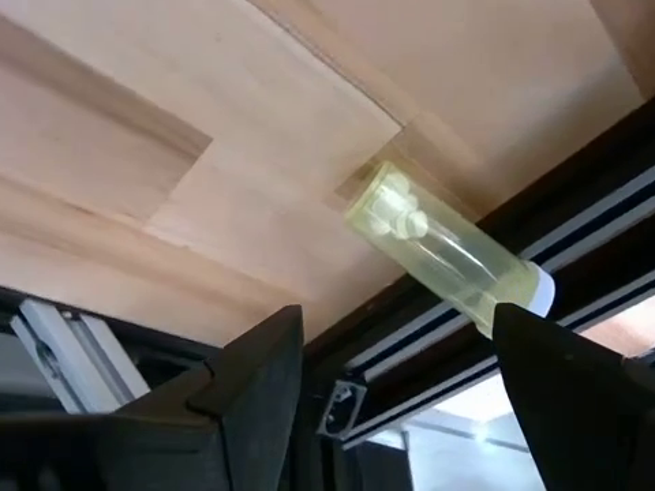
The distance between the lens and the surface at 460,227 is 13.3 centimeters.
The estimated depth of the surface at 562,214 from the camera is 13.0 centimeters.
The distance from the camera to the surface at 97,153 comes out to 12.0 centimeters.
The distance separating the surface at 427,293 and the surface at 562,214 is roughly 5.4 centimeters.
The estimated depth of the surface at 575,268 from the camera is 15.8 centimeters.
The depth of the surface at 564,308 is 16.3 centimeters.
